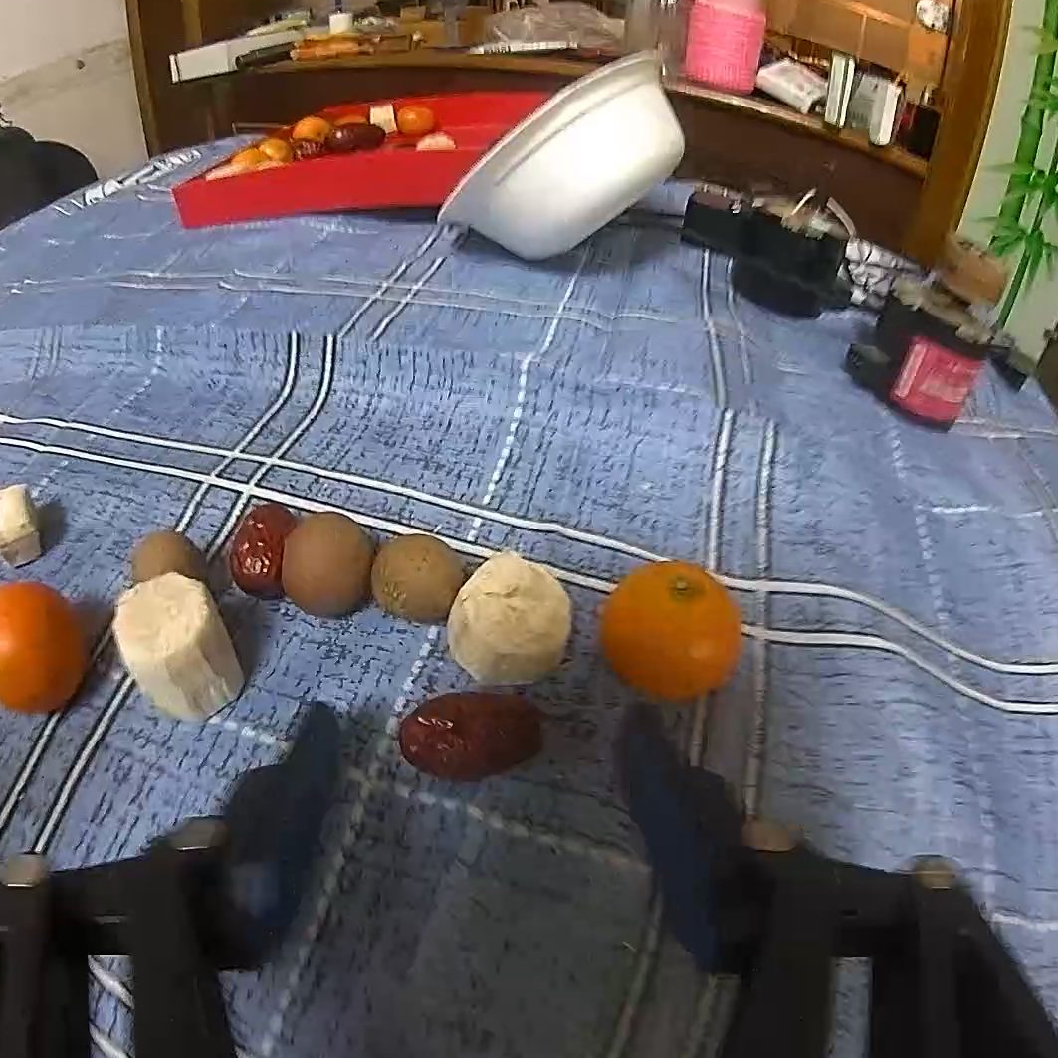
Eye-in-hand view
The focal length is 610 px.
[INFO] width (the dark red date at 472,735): 20 mm
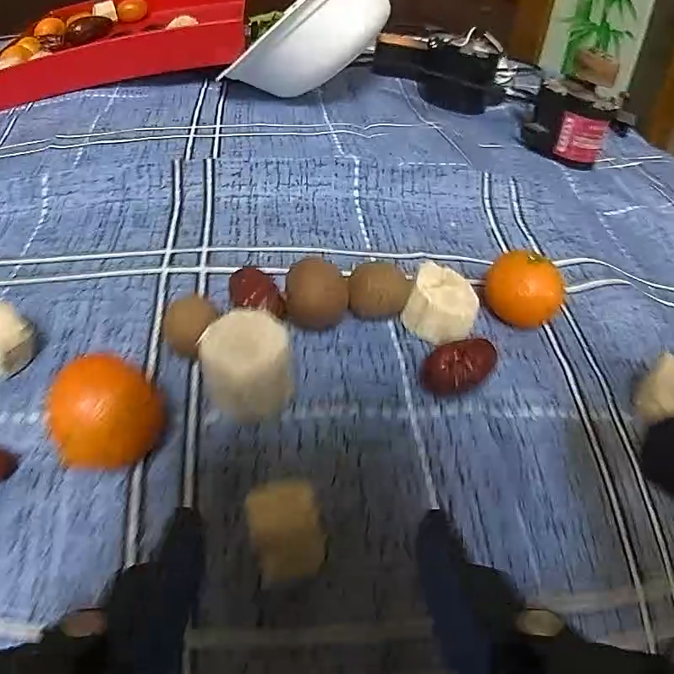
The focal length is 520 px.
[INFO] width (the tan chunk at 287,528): 18 mm
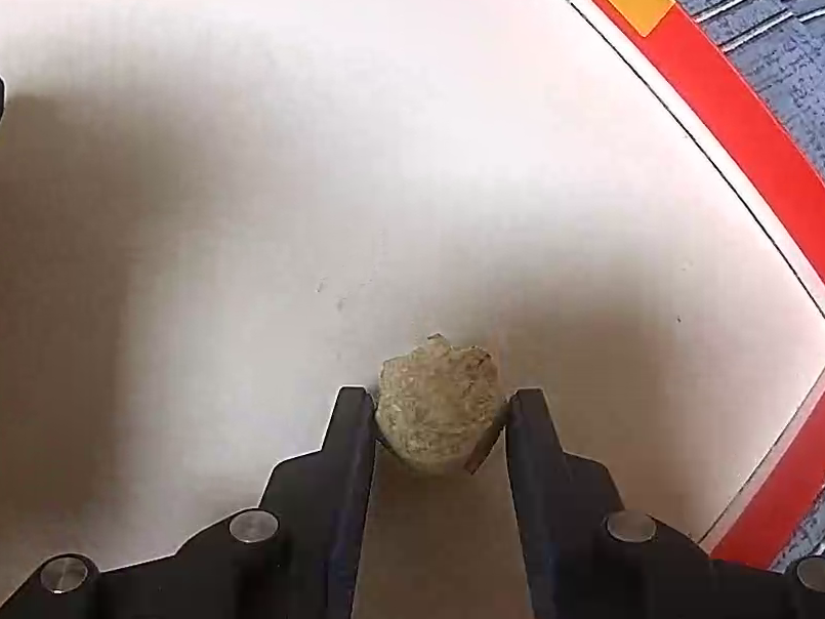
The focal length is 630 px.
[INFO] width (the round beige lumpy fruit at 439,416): 23 mm
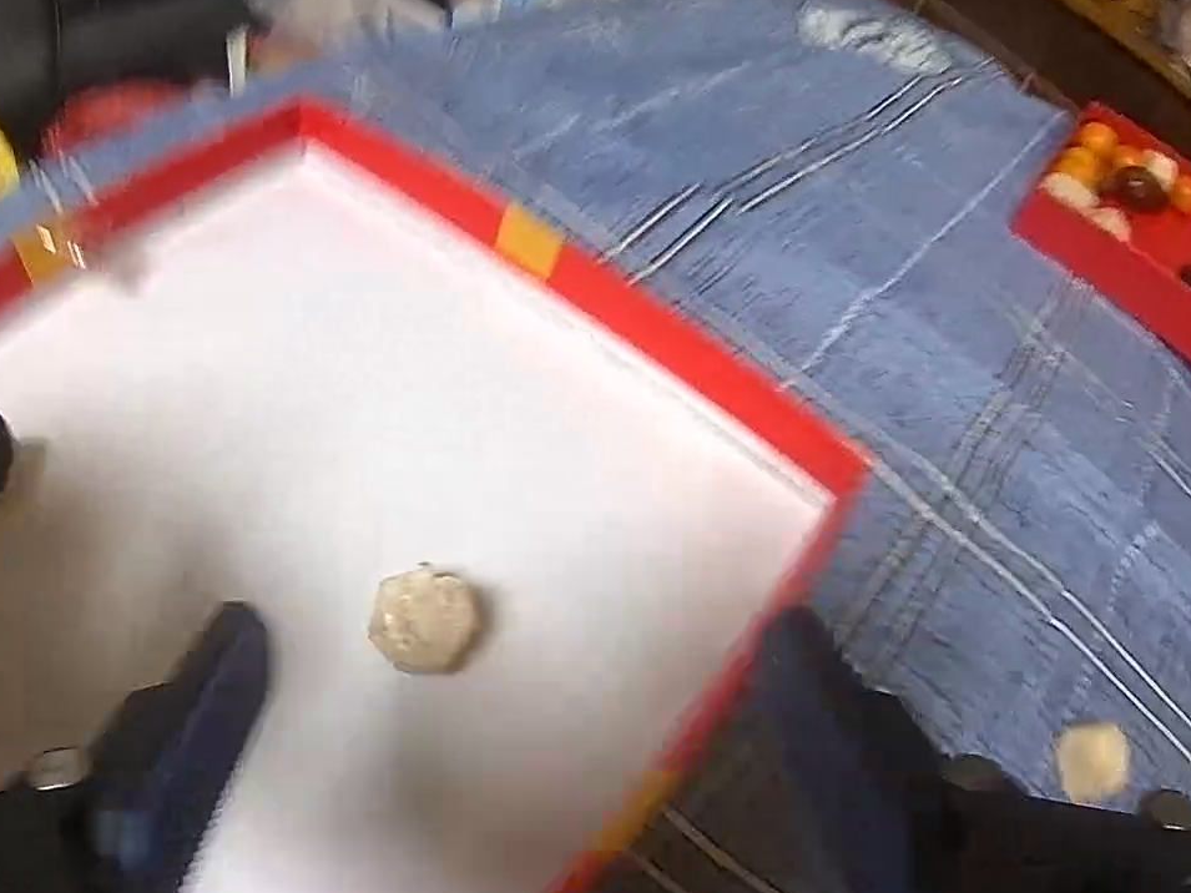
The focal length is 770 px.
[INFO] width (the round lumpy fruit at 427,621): 28 mm
